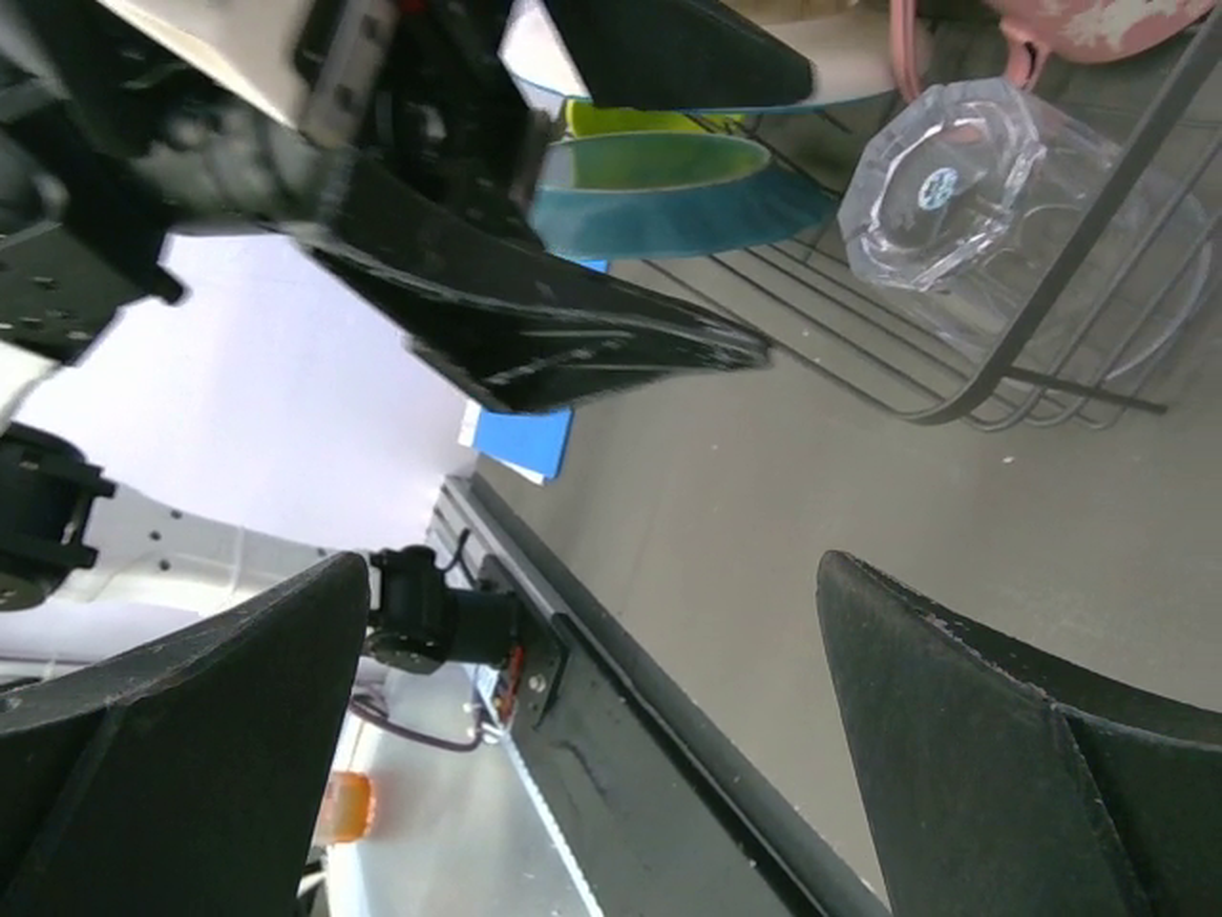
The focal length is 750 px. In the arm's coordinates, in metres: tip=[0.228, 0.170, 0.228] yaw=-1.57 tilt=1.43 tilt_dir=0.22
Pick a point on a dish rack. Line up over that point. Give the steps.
Dish rack: pixel (842, 325)
Spot straight below the gripper: (1117, 671)
Offset right in the image ~ -0.086 m
Offset up in the image ~ 0.194 m
Image right, in the arm's axes = (cos(yaw), sin(yaw)) = (cos(-1.57), sin(-1.57)) = (0.001, -1.000)
Image up, in the arm's axes = (-sin(yaw), cos(yaw)) = (1.000, 0.001)
Move = offset right * image right + offset up * image up = -0.086 * (0.001, -1.000) + 0.194 * (1.000, 0.001) = (0.194, 0.086) m
Target = tip + move = (0.228, 0.170) + (0.194, 0.086) = (0.422, 0.256) m
Length of the move = sqrt(0.194**2 + 0.086**2) = 0.212 m
Lined up before moving (within 0.02 m)? 0.212 >= 0.02, so no
